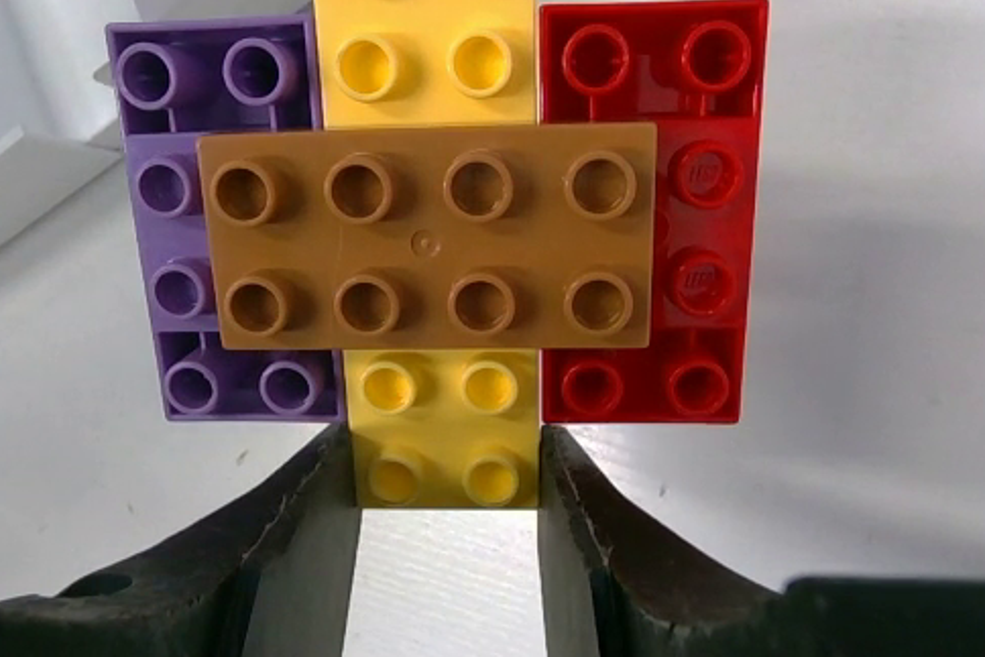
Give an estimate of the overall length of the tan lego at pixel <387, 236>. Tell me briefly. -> That's around 6.1 centimetres.
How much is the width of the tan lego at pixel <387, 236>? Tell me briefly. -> Close to 3.0 centimetres.
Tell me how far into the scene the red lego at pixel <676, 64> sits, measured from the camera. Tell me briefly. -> Depth: 11.3 centimetres.
